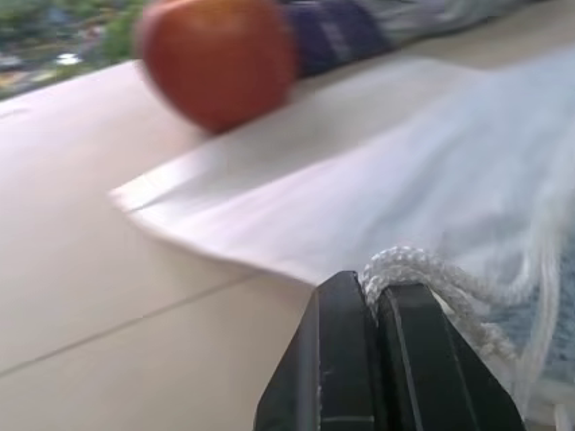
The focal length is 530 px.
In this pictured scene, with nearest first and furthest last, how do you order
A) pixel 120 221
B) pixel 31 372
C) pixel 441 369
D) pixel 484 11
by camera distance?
pixel 441 369
pixel 31 372
pixel 120 221
pixel 484 11

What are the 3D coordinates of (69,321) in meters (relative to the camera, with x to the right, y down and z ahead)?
(-0.081, 0.040, 0.198)

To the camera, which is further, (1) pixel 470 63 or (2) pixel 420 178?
(1) pixel 470 63

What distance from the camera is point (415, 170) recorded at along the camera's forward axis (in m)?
0.198

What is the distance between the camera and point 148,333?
18.0 centimetres

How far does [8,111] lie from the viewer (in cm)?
45.2

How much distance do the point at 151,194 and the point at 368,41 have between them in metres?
0.180

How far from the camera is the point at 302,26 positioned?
0.348m

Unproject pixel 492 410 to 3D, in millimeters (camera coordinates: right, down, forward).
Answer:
(24, 23, 60)

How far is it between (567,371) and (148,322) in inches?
5.33

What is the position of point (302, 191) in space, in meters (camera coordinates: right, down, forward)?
(0.006, -0.009, 0.219)

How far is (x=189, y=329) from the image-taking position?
0.176m

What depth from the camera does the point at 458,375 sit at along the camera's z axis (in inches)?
2.50

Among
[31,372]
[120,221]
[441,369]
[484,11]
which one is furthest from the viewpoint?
[484,11]

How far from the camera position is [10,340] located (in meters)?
0.198

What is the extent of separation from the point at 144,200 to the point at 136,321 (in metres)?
0.095

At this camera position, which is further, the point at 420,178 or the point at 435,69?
the point at 435,69

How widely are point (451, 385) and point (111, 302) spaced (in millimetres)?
164

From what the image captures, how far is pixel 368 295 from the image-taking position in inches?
3.30

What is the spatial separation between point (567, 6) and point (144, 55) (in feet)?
0.962

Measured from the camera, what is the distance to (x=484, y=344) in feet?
0.317

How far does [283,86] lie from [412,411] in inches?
10.15

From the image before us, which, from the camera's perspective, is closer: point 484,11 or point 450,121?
point 450,121
